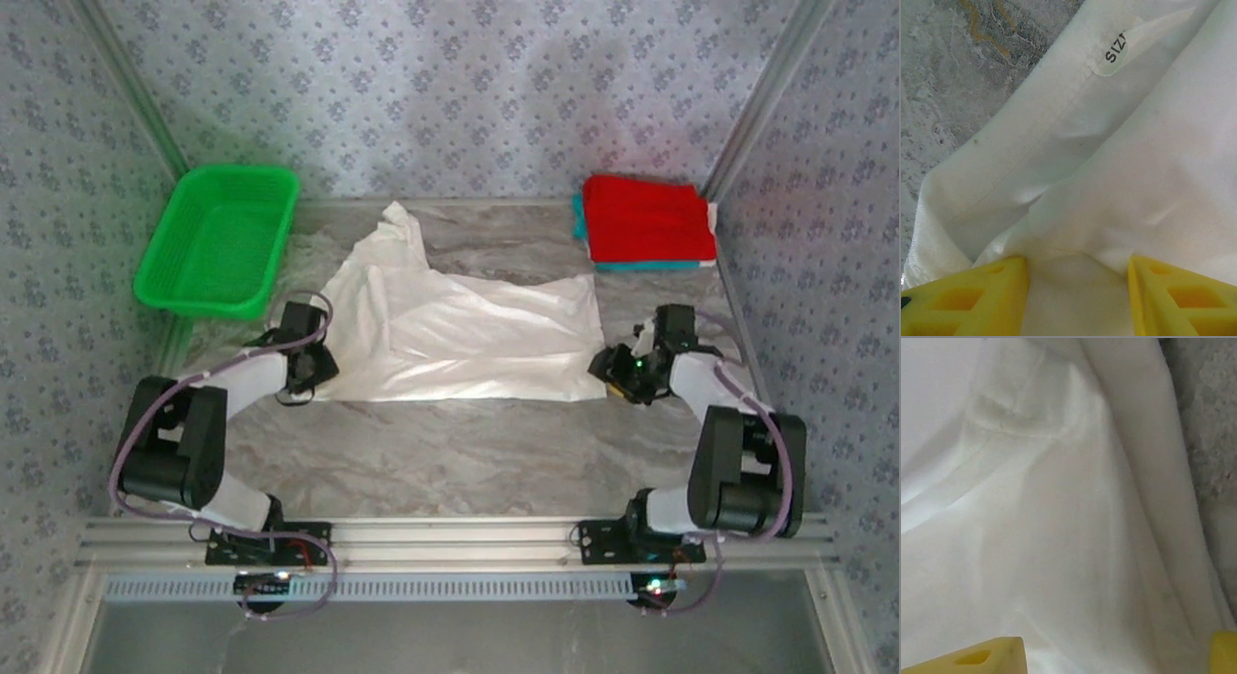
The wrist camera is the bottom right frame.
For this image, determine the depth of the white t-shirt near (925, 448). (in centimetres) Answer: 15.8 centimetres
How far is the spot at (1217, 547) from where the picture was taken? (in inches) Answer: 4.2 inches
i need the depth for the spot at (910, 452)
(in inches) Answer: 6.5 inches
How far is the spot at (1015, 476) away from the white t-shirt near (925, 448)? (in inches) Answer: 1.6 inches
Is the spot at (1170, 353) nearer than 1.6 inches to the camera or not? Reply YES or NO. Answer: NO
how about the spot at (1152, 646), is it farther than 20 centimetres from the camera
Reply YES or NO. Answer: NO
